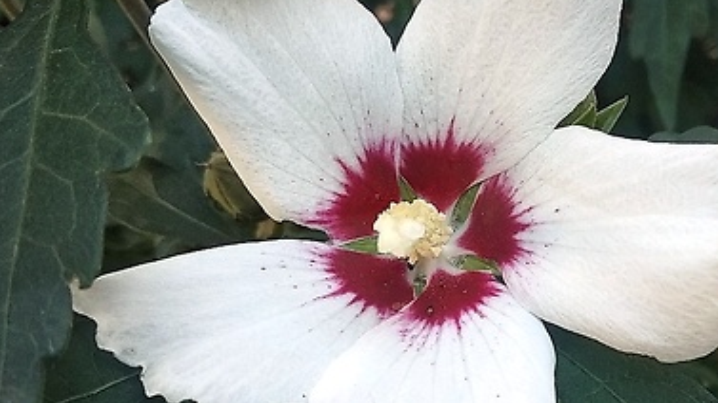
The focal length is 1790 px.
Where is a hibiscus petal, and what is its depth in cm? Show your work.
Pixel: (237, 324)
Edges: (99, 335), (408, 289)
Apparent size = √((408 − 99)² + (335 − 289)²) = 312 px
Actual size ≈ 4.3 cm
Depth = focal length × actual size ÷ apparent size = 1790 × 4.3 ÷ 312 = 24.7 cm
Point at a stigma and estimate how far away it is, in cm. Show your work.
Pixel: (412, 230)
Edges: (376, 229), (452, 232)
Apparent size = √((452 − 376)² + (232 − 229)²) = 76 px
Actual size ≈ 1.1 cm
Depth = focal length × actual size ÷ apparent size = 1790 × 1.1 ÷ 76 = 25.9 cm
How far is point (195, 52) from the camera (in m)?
0.244
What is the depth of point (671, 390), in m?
0.267
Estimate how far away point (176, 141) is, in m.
0.339
